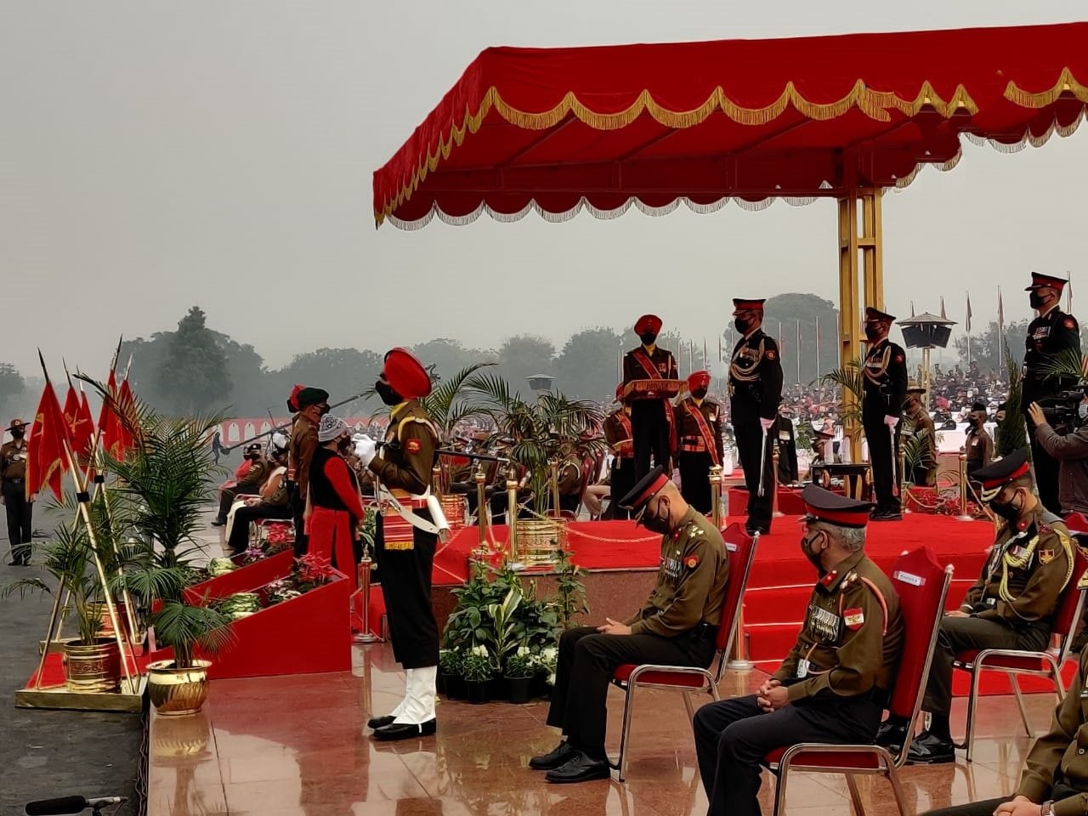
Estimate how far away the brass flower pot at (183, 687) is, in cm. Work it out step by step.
Opposite edges: (146, 686), (208, 686)
Real size ≈ 32.0 cm
Apparent size = 208 − 146 = 62 px
Focal length ≈ 1380 px
Depth = focal length × real size / apparent size = 1380 × 32.0 / 62 = 712.3 cm
